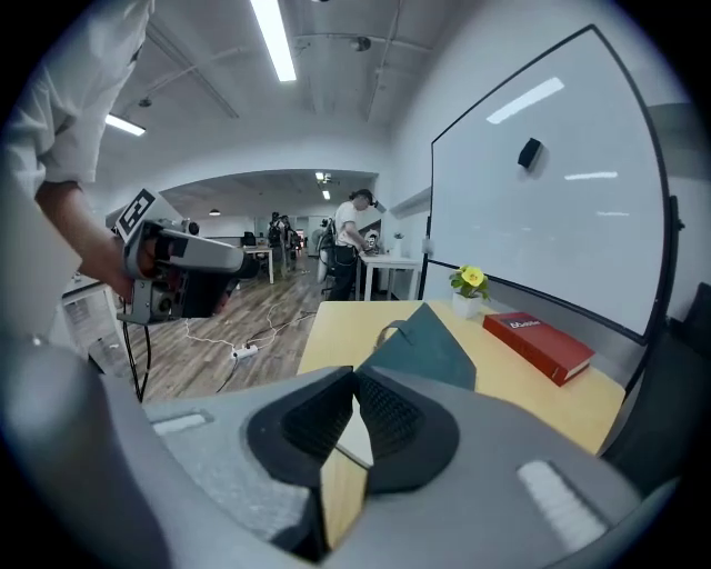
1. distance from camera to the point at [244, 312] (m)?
1.987 m
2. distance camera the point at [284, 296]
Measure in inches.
108.5 in
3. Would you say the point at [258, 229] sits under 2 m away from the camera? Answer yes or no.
no
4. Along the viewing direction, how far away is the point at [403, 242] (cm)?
253.2 cm
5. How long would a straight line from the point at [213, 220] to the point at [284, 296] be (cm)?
408.3 cm
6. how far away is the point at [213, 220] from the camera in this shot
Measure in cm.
413.2 cm
